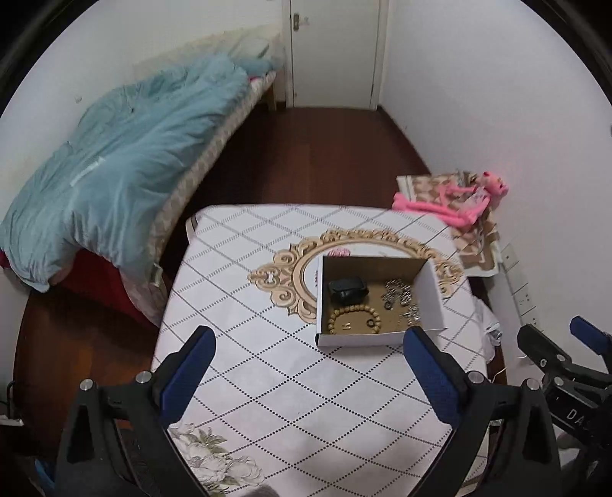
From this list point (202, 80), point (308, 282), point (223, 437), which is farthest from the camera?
point (202, 80)

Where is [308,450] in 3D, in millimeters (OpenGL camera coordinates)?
(1, -262, -245)

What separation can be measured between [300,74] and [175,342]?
2.38 meters

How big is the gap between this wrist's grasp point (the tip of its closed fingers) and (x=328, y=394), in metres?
0.23

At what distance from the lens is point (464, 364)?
30.3 centimetres

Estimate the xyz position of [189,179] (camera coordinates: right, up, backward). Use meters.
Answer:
(-0.354, 0.241, -0.606)

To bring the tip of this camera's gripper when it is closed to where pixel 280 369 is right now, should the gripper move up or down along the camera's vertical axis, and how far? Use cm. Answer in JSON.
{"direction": "down", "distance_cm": 12.5}

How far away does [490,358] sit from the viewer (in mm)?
601

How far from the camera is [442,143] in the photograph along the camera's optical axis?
103.8 centimetres

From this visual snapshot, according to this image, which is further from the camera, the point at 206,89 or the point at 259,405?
the point at 206,89

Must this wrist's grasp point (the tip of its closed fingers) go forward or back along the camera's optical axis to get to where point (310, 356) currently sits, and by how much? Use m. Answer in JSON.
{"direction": "forward", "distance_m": 0.197}

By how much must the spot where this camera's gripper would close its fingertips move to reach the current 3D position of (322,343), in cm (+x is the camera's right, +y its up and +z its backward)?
(2.1, -8.1, -18.2)

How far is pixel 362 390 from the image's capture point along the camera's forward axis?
0.30 m

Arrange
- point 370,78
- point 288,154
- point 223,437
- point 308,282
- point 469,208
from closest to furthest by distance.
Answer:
1. point 223,437
2. point 308,282
3. point 469,208
4. point 288,154
5. point 370,78

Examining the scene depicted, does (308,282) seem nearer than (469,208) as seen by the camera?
Yes

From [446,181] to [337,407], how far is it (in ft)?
3.25

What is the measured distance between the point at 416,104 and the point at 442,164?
0.56 metres

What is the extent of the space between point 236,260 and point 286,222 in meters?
0.13

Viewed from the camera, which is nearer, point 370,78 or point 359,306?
point 359,306

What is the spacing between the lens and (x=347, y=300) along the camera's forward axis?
0.36 metres

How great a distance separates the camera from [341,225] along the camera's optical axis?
18.70 inches

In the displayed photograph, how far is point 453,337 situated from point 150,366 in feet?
3.19

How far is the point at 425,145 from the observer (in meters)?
1.24

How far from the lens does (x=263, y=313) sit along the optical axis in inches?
14.43

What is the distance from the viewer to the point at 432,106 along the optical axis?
104.1cm

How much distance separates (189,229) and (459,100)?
1286mm

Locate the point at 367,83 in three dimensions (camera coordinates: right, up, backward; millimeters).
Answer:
(592, 1747, -1786)
